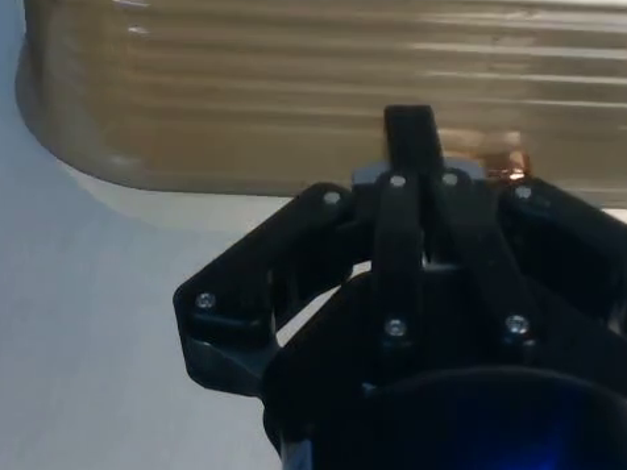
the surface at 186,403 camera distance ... 0.59 m
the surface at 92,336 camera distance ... 0.57 m
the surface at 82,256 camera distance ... 0.55 m
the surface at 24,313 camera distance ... 0.56 m
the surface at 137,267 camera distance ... 0.55 m
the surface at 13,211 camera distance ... 0.53 m
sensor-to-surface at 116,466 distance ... 0.61 m
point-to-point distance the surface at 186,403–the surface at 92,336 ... 0.09 m
